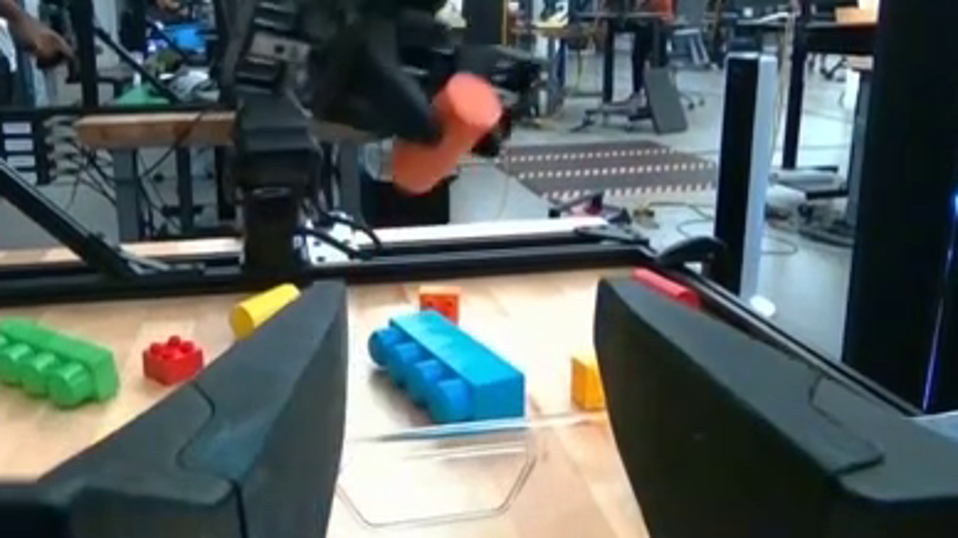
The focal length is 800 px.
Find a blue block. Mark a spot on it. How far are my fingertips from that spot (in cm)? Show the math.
Where the fingertips would meet: pixel (473, 330), depth ≈ 10.9 cm
Blue block: pixel (460, 381), depth ≈ 51.1 cm
Forward = object depth − fingertip depth = 51.1 − 10.9 = 40.2 cm
Right of the fingertips ≈ 3.1 cm
Down from the fingertips ≈ 10.1 cm
Distance = √(forward² + right² + down²) = √(40.2² + 3.1² + 10.1²) = 41.6 cm
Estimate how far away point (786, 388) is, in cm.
7.2
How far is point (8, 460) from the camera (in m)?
0.503
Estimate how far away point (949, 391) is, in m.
2.049
